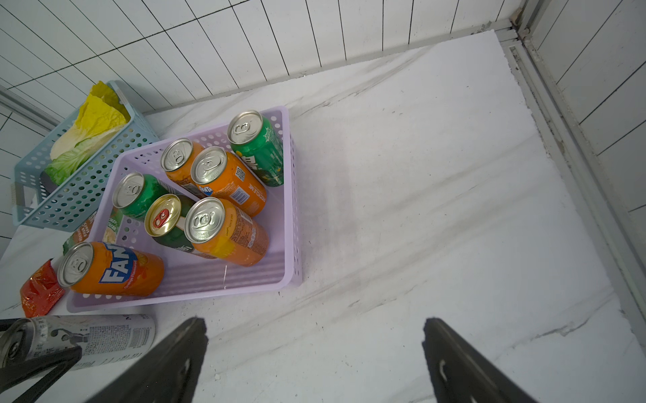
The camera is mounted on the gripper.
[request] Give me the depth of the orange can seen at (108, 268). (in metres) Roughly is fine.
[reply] 0.30 metres
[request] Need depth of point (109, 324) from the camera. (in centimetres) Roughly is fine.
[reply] 30 centimetres
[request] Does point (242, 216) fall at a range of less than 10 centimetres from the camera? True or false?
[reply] false
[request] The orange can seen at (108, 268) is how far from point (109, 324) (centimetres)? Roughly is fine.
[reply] 7 centimetres
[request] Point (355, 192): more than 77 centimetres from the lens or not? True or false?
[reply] false
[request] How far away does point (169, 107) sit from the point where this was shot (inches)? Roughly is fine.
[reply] 25 inches
